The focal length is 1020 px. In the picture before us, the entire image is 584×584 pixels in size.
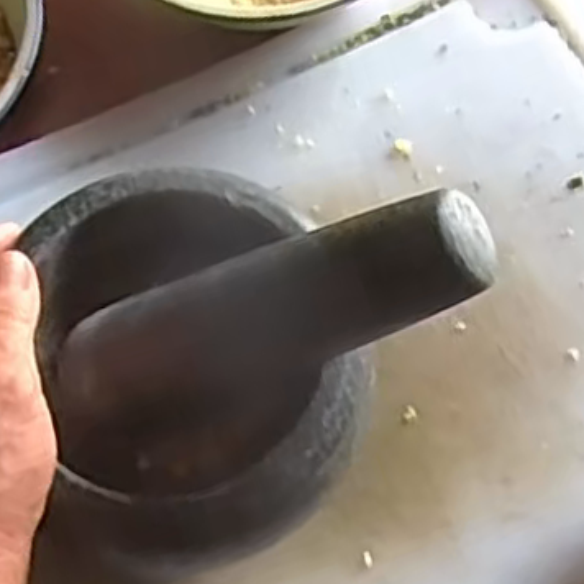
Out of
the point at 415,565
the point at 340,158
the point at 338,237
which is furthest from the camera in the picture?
the point at 340,158

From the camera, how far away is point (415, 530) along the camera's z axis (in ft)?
1.48

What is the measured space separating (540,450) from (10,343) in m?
0.24

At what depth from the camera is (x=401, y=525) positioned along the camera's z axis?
45.0cm

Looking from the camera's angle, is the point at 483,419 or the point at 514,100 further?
the point at 514,100

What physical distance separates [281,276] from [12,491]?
0.357 ft

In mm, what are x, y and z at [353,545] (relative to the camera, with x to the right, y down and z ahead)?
(26, 107, 447)

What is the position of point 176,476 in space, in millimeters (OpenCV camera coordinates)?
(-45, 71, 405)

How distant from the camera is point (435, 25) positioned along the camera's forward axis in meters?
0.54

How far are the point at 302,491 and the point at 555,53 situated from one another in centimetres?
29.6

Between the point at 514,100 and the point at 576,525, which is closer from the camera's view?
the point at 576,525

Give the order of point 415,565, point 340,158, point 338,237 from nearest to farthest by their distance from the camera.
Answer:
point 338,237 → point 415,565 → point 340,158

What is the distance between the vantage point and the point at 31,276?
373 millimetres

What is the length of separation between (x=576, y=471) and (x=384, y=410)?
87mm

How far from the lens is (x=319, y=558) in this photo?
445 mm

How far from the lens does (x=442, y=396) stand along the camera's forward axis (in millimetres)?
470

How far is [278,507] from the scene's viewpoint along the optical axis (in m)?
0.36

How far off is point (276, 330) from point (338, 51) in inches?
9.38

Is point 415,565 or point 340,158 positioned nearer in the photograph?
point 415,565

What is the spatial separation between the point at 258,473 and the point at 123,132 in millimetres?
235

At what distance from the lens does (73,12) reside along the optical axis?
0.58m

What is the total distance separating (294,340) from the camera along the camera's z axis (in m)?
0.35

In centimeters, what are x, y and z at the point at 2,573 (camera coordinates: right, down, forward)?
(-8.9, 8.6, 32.4)
